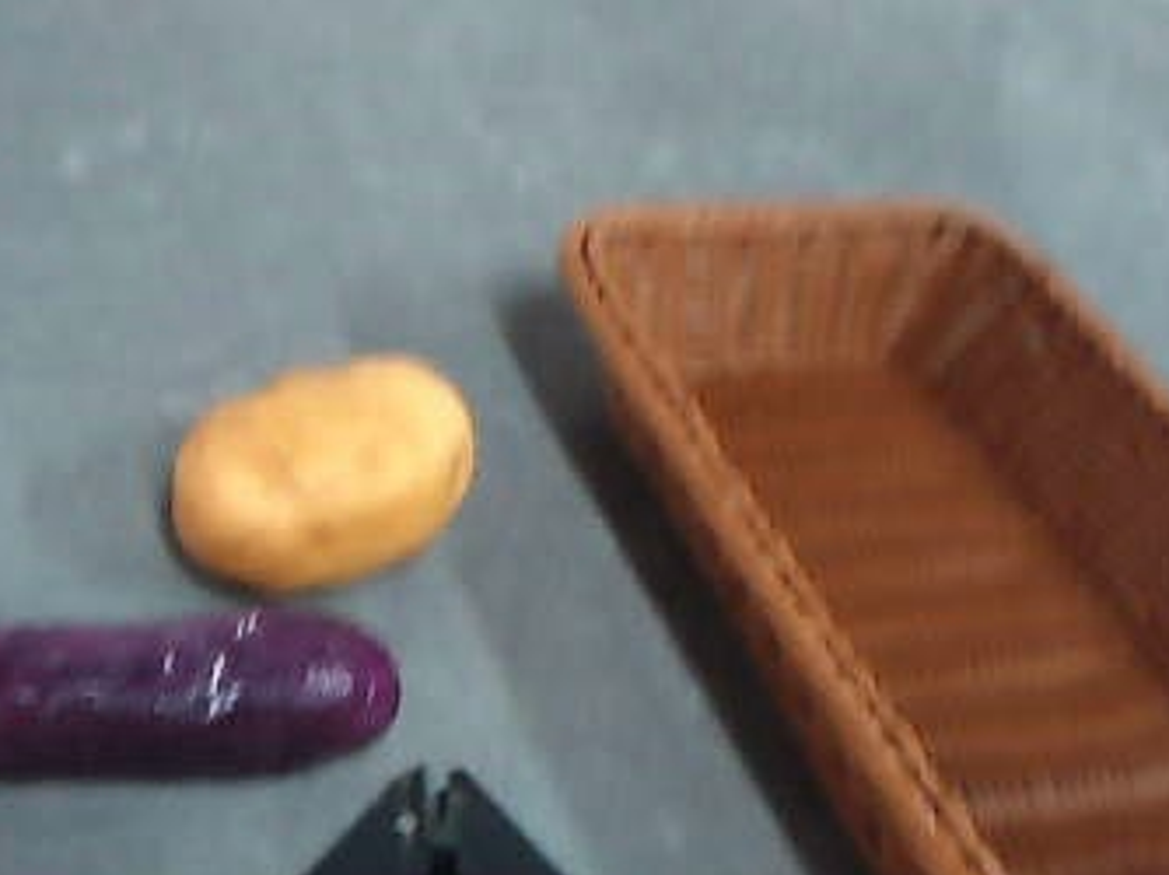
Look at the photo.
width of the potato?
Approx. 0.059 metres

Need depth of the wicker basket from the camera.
Approx. 0.493 metres

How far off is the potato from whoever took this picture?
Approx. 0.430 metres

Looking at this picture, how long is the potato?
Approx. 0.086 metres

